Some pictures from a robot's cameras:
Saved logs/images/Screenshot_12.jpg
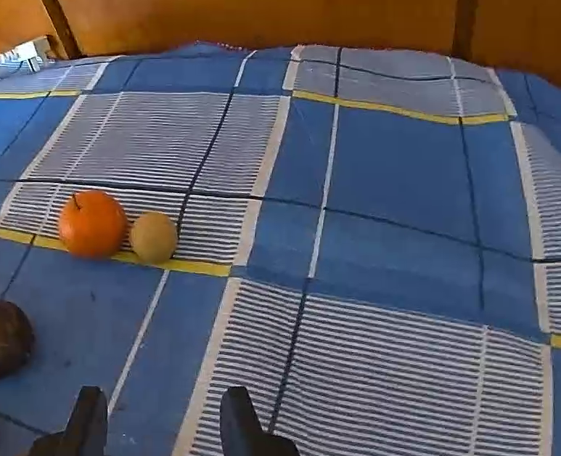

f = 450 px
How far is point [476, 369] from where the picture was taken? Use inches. The z-distance from the camera to point [476, 369] is 7.7 inches.
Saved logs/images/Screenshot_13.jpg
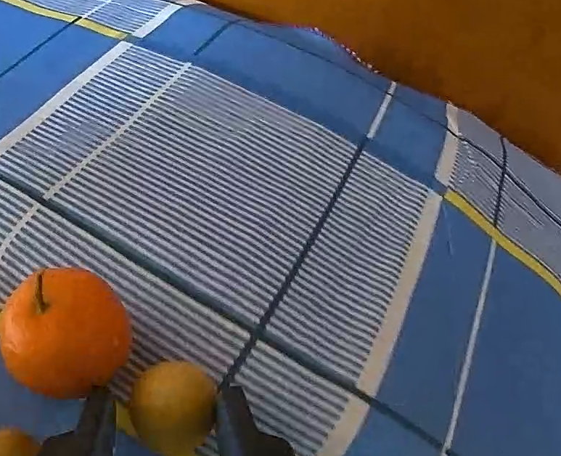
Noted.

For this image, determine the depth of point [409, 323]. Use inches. Point [409, 323] is at a depth of 6.5 inches.
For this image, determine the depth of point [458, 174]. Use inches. The distance between the lens and point [458, 174] is 8.5 inches.
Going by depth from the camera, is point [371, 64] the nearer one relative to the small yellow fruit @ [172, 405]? no
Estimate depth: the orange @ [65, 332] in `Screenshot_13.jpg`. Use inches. The range from the camera to the orange @ [65, 332] in `Screenshot_13.jpg` is 4.1 inches.
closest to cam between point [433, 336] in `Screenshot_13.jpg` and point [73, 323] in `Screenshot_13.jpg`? Out of point [433, 336] in `Screenshot_13.jpg` and point [73, 323] in `Screenshot_13.jpg`, closest to the camera is point [73, 323] in `Screenshot_13.jpg`.
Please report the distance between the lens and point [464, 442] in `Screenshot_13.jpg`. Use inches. From where the picture was taken, point [464, 442] in `Screenshot_13.jpg` is about 5.7 inches away.
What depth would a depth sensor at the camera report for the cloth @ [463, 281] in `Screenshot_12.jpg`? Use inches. The camera sees the cloth @ [463, 281] in `Screenshot_12.jpg` at a depth of 8.9 inches.
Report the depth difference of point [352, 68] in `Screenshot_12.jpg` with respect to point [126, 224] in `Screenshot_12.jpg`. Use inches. Seen from the camera, point [352, 68] in `Screenshot_12.jpg` lies further off than point [126, 224] in `Screenshot_12.jpg` by about 4.2 inches.
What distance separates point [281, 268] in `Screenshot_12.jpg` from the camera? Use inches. The distance between the lens and point [281, 268] in `Screenshot_12.jpg` is 9.2 inches.
